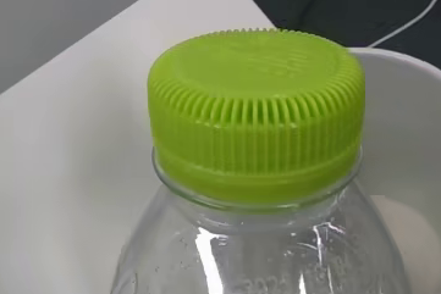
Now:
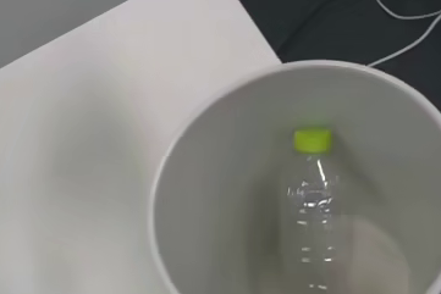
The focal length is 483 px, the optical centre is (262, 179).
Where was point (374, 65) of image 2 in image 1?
[382, 41]
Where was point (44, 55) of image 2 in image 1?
[59, 63]
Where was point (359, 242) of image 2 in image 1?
[390, 220]
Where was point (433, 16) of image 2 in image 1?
out of view
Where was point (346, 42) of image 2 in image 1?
[351, 20]
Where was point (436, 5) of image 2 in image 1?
out of view
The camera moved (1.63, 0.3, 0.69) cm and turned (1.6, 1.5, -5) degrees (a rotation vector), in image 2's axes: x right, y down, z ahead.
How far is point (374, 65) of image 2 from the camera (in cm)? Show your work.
Match in image 1: (382, 41)
Lens distortion: small
With the camera's turn undone = (382, 41) rotated by (-1.6, -1.5, 5) degrees = (379, 67)
Disparity in x = 379 − 374 = 5 px, too small to triangulate
Estimated depth ≈ 153.9 cm
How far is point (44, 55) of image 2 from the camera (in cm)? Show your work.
Match in image 1: (59, 63)
Lens distortion: small
With the camera's turn undone = (59, 63) rotated by (-1.6, -1.5, 5) degrees = (56, 58)
Disparity in x = 56 − 44 = 12 px
Pixels from centre = 56 − 262 = -206 px
Depth = (focal length × move right − pixels from centre × move ahead) / disparity = (483 × 1.63 − (-206) × 0.69) / 12 = (787.29 − (-142.14)) / 12 = 929.43 / 12 = 77.5 cm
